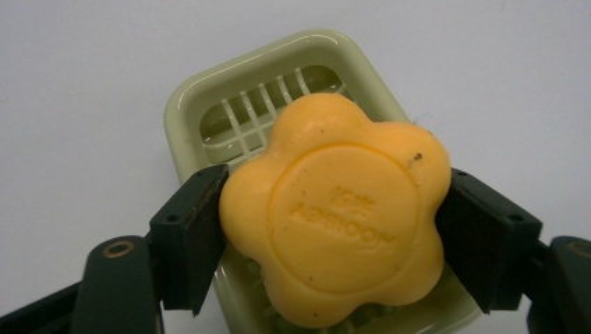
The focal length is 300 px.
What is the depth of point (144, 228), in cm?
13.8
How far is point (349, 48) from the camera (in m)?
0.123
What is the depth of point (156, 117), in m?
0.157
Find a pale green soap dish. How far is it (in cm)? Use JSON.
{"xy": [225, 107], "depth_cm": 13.3}
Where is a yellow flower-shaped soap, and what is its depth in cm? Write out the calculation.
Pixel: (331, 201)
Edge pixels: (220, 203), (434, 218)
Size in pixels = sqrt((434 - 220)^2 + (218 - 203)^2) = 215 px
True size: about 5.3 cm
Depth = focal length * true size / size in pixels = 300 * 5.3 / 215 = 7.4 cm
